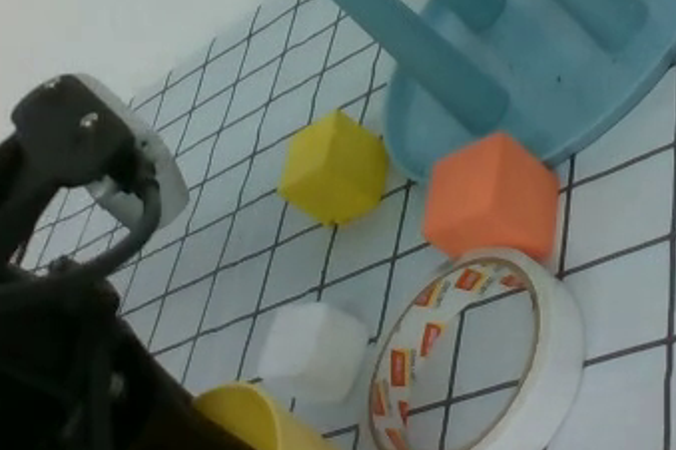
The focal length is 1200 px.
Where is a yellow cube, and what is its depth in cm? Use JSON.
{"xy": [336, 164], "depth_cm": 47.4}
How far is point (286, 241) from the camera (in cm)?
53.1
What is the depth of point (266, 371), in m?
0.44
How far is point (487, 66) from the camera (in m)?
0.48
